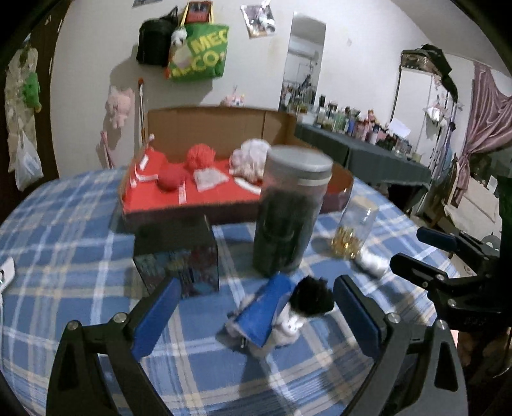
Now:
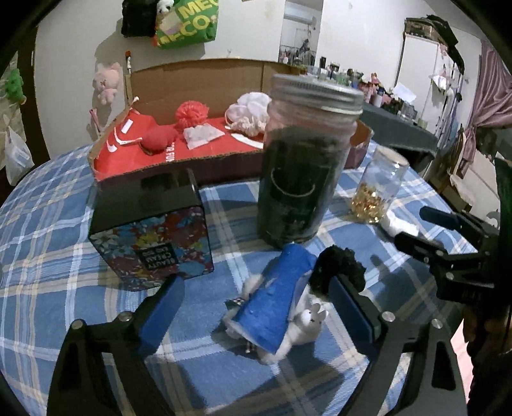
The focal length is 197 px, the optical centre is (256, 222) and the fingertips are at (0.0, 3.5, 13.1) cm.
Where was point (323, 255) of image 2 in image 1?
[300, 283]
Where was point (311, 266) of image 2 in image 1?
[291, 289]
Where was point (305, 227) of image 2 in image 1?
[288, 261]
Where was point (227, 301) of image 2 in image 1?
[228, 312]
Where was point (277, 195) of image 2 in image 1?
[268, 238]
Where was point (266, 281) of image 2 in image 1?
[257, 297]
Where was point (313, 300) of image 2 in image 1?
[292, 314]
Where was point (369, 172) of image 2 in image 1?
[345, 217]
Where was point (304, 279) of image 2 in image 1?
[285, 298]
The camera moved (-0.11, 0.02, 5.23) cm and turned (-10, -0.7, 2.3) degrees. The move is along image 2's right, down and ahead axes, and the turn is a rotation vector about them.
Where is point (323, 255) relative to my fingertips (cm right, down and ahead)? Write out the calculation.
In image 1: (300, 283)
Lens distortion: too large to triangulate
Estimated depth ≈ 13.3 cm
Right of the camera ≈ 4.8 cm
Down from the camera ≈ 2.4 cm
From the fingertips = (right, down, depth) − fingertips = (4.8, 2.4, 13.3) − (0.0, 3.5, 13.1) = (4.8, -1.1, 0.2) cm
Between the fingers? maybe
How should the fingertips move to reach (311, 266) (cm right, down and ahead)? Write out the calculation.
In image 1: (291, 289)
Lens distortion: small
Corrected for the turn = (291, 289) rotated by (10, 0.7, -2.3) degrees = (294, 251)
Disparity in x = 294 − 311 = -17 px
Pixels from centre = 294 − 256 = 38 px
Depth = (focal length × move right − pixels from centre × move ahead) / disparity = (197 × (-0.11) − 38 × 5.23) / (-17) = (-21.67 − 198.74) / (-17) = -220.41 / (-17) = 13.0 cm
Right of the camera ≈ 3.8 cm
Down from the camera ≈ 3.0 cm
From the fingertips = (right, down, depth) − fingertips = (3.8, 3.0, 13.0) − (0.0, 3.5, 13.1) = (3.8, -0.5, -0.1) cm
Between the fingers? maybe
